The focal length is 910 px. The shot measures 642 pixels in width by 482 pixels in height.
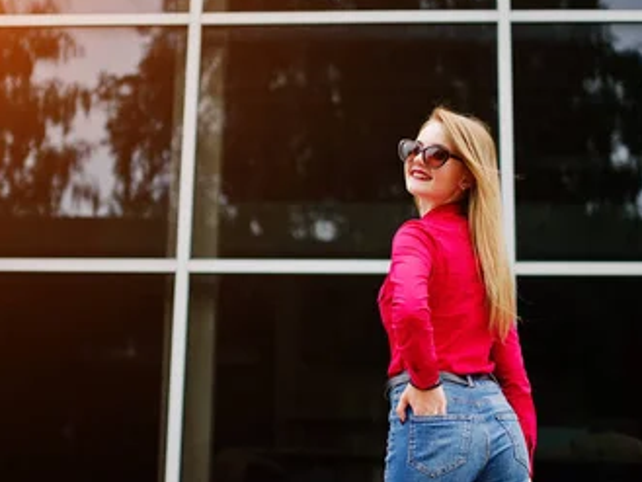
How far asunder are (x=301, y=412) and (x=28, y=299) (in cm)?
161

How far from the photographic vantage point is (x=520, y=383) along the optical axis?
2826mm

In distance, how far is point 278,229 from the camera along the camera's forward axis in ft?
16.3

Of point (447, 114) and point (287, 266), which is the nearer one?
point (447, 114)

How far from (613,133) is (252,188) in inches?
79.0

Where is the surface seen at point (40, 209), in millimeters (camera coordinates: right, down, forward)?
(-1565, -173, 5100)

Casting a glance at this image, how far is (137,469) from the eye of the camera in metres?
4.75

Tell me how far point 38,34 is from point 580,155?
3164 mm

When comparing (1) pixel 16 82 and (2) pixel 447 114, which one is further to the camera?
(1) pixel 16 82

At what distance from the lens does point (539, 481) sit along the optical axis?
15.2ft

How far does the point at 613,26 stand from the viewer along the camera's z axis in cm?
508

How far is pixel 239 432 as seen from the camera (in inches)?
187

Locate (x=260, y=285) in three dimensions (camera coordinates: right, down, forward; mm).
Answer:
(-325, 242, 4891)

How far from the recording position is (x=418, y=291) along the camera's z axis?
247 centimetres

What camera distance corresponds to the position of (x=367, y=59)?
5164 mm

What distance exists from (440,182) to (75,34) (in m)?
3.28

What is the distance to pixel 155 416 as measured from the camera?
4793 millimetres

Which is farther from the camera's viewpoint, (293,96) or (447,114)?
(293,96)

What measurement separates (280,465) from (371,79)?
2.18 m

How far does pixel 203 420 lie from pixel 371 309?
1064 millimetres

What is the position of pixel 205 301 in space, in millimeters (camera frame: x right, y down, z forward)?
(-619, 326, 4900)
